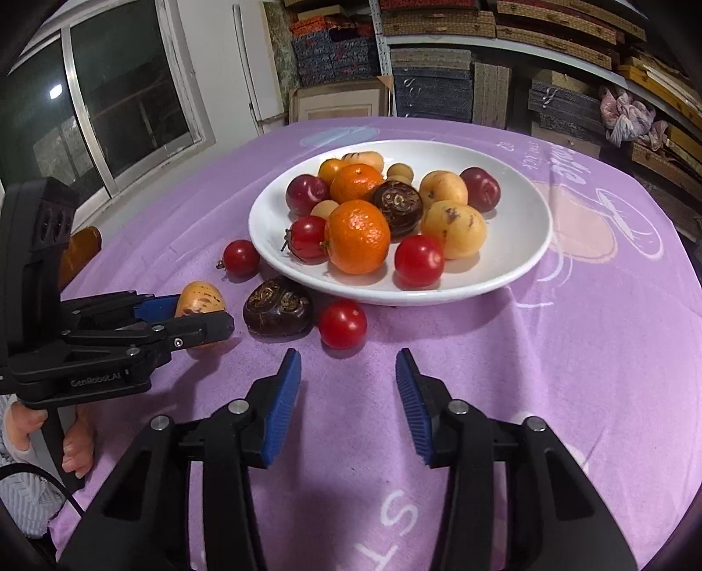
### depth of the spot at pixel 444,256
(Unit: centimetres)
I'd say 16.6 cm.

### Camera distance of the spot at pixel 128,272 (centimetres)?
It's roughly 26.5 cm from the lens.

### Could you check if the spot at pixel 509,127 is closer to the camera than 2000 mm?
yes

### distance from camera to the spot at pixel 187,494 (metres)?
Approximately 0.051 m.

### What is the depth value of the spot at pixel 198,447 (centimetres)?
That's 6.1 cm.

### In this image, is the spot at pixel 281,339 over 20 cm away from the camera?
no

